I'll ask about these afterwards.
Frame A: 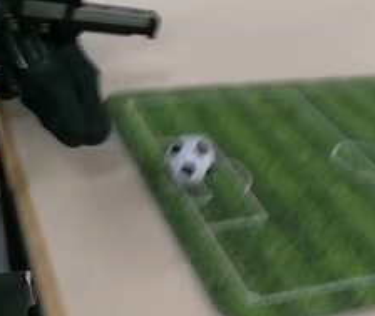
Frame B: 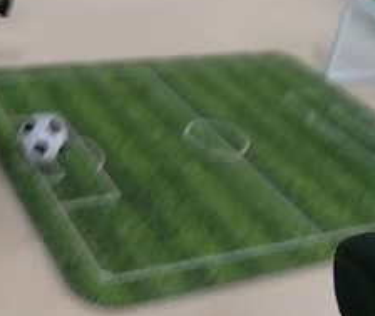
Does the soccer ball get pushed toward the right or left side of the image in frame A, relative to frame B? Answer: right
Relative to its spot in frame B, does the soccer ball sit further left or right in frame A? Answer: right
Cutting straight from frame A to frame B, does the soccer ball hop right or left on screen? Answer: left
